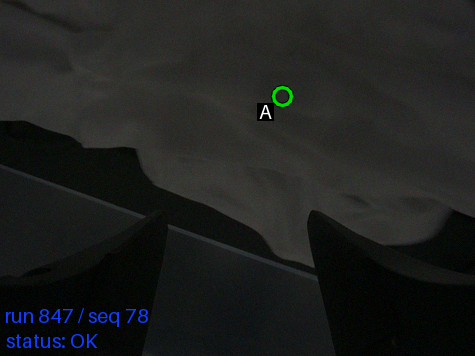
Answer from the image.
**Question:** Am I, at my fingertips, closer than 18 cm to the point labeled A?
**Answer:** yes

